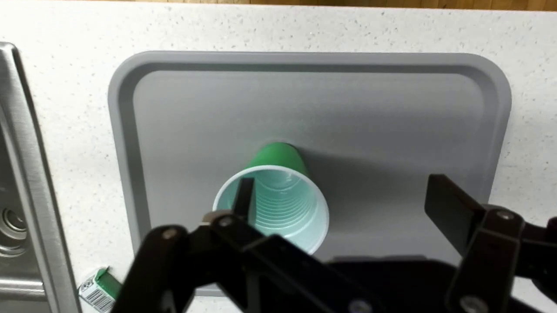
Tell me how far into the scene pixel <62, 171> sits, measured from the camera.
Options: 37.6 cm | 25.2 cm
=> 37.6 cm
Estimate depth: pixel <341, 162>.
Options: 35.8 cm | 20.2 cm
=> 35.8 cm
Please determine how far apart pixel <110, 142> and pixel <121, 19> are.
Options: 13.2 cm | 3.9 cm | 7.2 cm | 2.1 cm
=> 13.2 cm
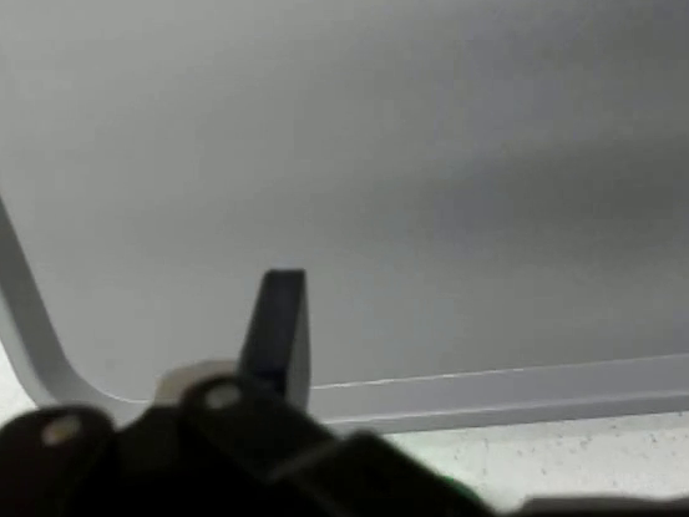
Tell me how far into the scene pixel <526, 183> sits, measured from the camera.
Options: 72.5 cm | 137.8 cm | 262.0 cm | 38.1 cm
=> 38.1 cm
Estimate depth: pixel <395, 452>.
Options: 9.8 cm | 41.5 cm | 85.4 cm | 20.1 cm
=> 9.8 cm
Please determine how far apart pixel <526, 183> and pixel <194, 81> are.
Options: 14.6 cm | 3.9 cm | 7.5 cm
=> 14.6 cm
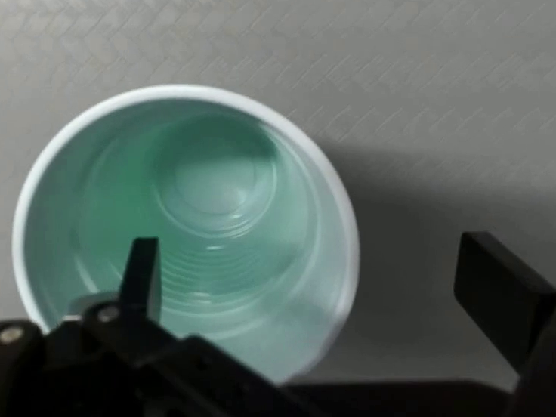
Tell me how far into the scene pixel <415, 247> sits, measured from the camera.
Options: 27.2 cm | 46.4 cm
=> 27.2 cm
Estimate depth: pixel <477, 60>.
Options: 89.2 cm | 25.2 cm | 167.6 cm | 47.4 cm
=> 25.2 cm
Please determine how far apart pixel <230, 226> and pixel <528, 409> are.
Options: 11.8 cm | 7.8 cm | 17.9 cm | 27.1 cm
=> 17.9 cm
